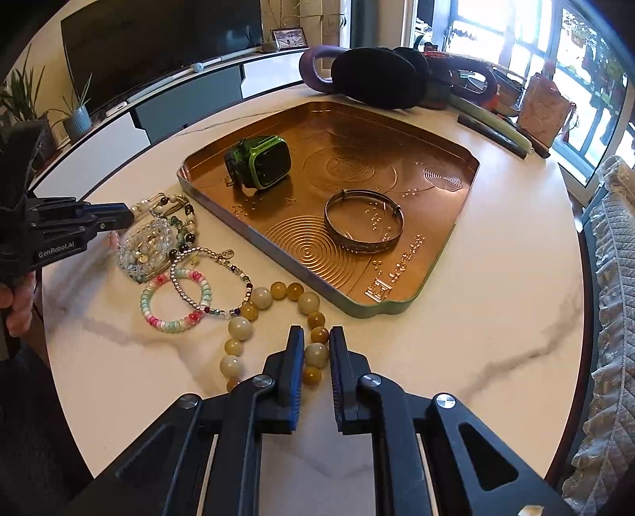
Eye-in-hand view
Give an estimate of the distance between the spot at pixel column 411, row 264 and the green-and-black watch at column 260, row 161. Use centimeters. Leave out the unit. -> 14.2
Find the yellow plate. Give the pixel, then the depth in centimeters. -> yellow plate not visible
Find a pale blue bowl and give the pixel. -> not in view
